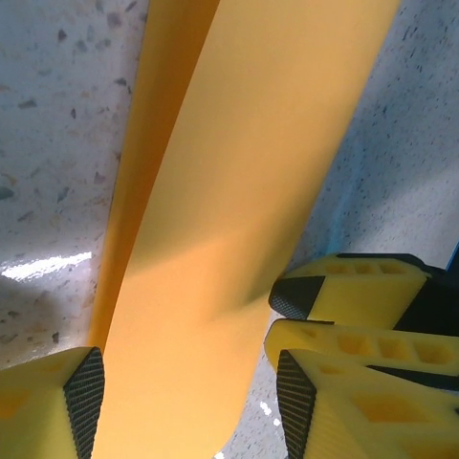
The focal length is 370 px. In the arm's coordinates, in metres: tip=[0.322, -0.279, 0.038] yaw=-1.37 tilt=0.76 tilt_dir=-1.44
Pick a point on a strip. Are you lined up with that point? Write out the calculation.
Strip: at (213, 220)
Where the gripper would land if lowered vertically: (130, 314)
Gap right in the picture ≈ 0.033 m
Gap up in the picture ≈ 0.019 m
Picture right, in the arm's axes = (cos(yaw), sin(yaw)) = (cos(-1.37), sin(-1.37)) = (0.199, -0.980)
Picture up, in the arm's axes = (-sin(yaw), cos(yaw)) = (0.980, 0.199)
Move = gap right × picture right + gap up × picture up = 0.033 × (0.199, -0.980) + 0.019 × (0.980, 0.199) = (0.025, -0.029) m
Goal = tip + move = (0.322, -0.279) + (0.025, -0.029) = (0.347, -0.308) m
Length of the move = √(0.025² + (-0.029)²) = 0.038 m
Lined up (within 0.02 m)? 0.038 ≥ 0.02, so no
